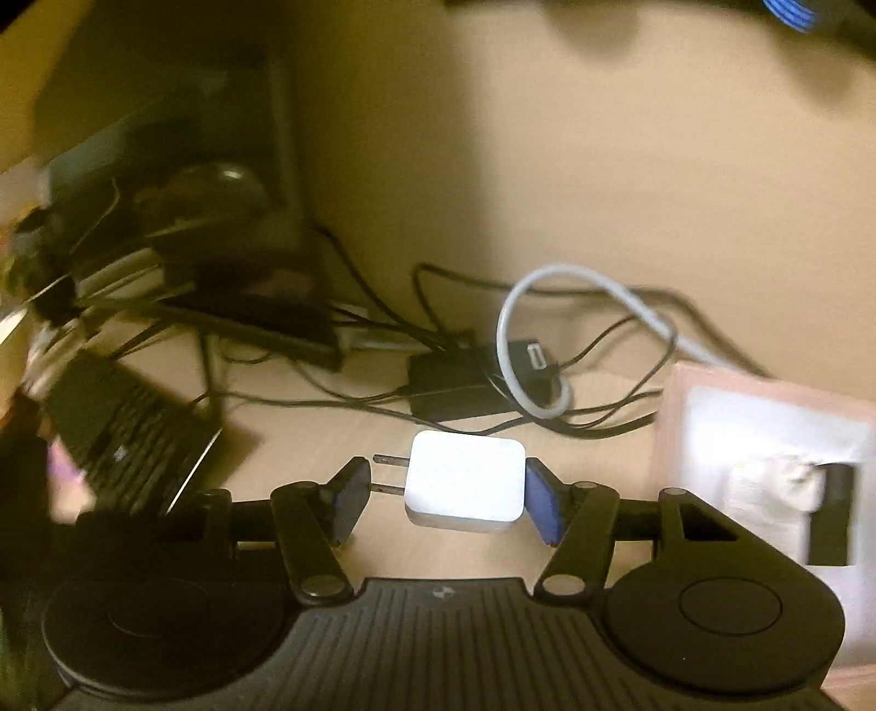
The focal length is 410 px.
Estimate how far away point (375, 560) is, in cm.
24.6
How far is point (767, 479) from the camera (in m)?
0.196
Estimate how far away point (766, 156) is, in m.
0.172
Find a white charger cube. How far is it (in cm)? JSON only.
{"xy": [465, 484], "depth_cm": 11.7}
